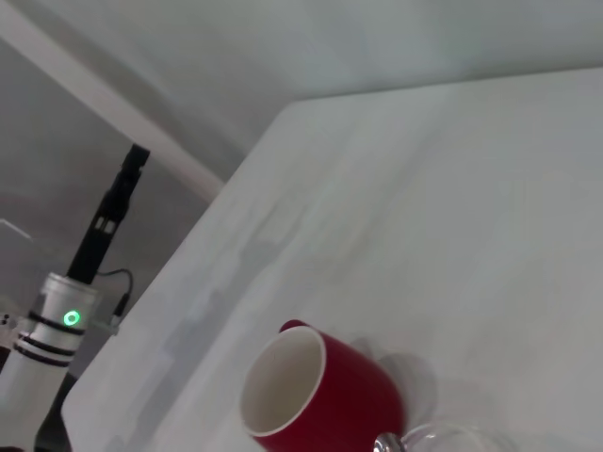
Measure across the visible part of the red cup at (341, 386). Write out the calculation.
Physical size ≈ 10.2 cm
Edges: (244, 386), (396, 386)
Apparent size = 396 - 244 = 152 px
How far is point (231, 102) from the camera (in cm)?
113.7
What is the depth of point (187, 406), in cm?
57.9
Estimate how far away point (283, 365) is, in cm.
38.5
